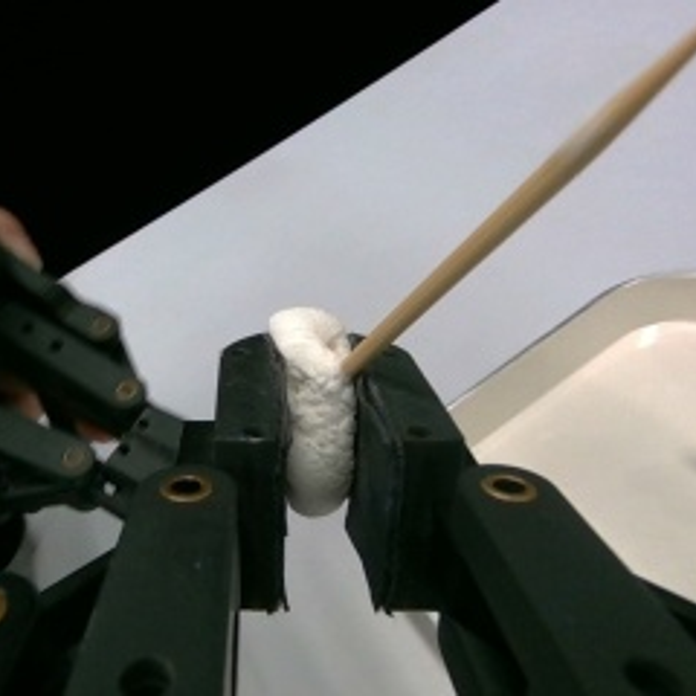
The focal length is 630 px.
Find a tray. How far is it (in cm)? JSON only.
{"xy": [694, 355], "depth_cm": 21.2}
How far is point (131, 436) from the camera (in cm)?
16.3
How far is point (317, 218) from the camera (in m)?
0.394
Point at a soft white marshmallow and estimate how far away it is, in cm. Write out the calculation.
Location: (305, 332)
Edges: (307, 309), (328, 511)
Size in pixels = √((328 - 307)² + (511 - 309)²) = 203 px
Real size ≈ 3.3 cm
Distance from the camera = focal length · real size / size in pixels = 630 · 3.3 / 203 = 10.2 cm
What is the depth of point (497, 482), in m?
0.071
